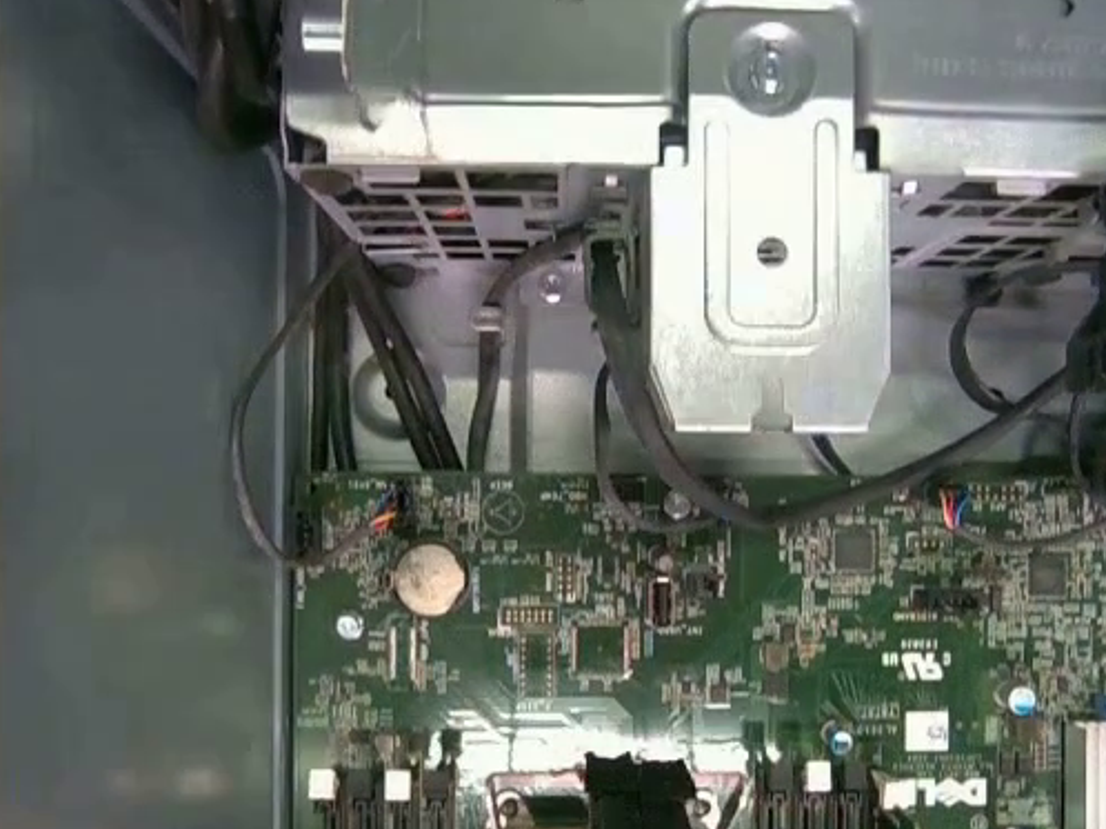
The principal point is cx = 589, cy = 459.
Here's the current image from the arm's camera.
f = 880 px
- Where in 3D space is the silver metal bracket, relative to the camera? Use the camera axes x forward, y right, z down and give the answer in m.
= (0.178, 0.037, -0.042)
- Identify the coin battery and give its position relative to the camera as x, y, z in m, using the axes x forward, y right, z down.
= (0.249, -0.045, 0.032)
